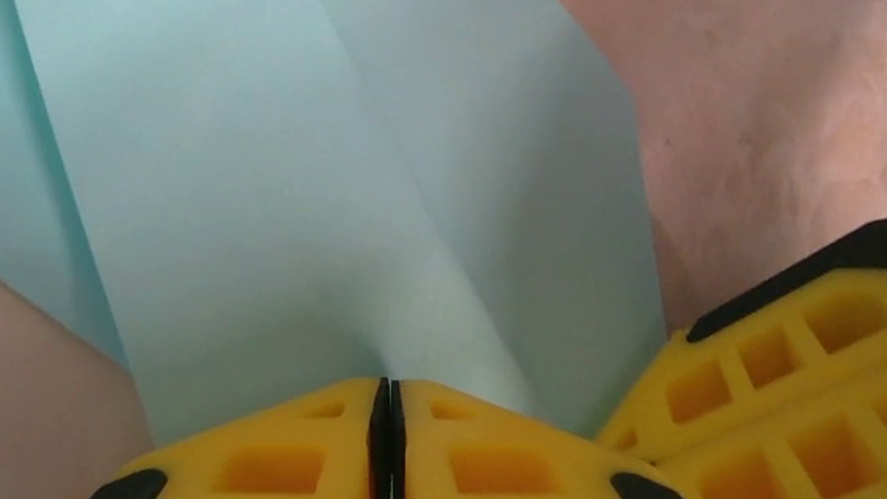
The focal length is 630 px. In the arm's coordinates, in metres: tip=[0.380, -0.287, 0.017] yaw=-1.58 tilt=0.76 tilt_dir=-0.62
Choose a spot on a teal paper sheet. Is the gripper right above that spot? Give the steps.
Teal paper sheet: pixel (349, 144)
Going straight down, the gripper lands at: (380, 405)
Error right in the image ≈ -0.007 m
Error up in the image ≈ 0.040 m
Image right, in the arm's axes = (cos(yaw), sin(yaw)) = (cos(-1.58), sin(-1.58)) = (-0.009, -1.000)
Image up, in the arm's axes = (-sin(yaw), cos(yaw)) = (1.000, -0.009)
Move = error right × image right + error up × image up = -0.007 × (-0.009, -1.000) + 0.040 × (1.000, -0.009) = (0.040, 0.007) m
Goal = tip + move = (0.380, -0.287) + (0.040, 0.007) = (0.420, -0.280) m
Length of the move = √(0.040² + 0.007²) = 0.041 m
Lined up (within 0.02 m)? 0.041 ≥ 0.02, so no
